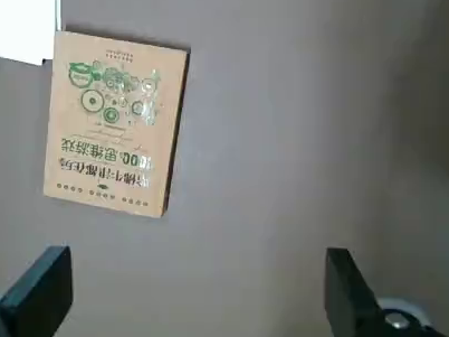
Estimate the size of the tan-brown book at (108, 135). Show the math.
Actual span ≈ 22.9 cm
Opposite edges: (99, 205), (122, 41)
Span in the image = √((122 − 99)² + (205 − 41)²) = 166 px
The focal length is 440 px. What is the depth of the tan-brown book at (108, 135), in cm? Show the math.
Distance from the camera = focal length × actual span ÷ span in the image = 440 × 22.9 ÷ 166 = 60.7 cm
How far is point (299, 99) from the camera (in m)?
0.562
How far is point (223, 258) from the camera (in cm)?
61.7
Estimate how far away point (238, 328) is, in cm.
63.9
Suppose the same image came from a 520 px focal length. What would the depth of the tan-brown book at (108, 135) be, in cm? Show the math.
Distance from the camera = focal length × actual span ÷ span in the image = 520 × 22.9 ÷ 166 = 71.7 cm
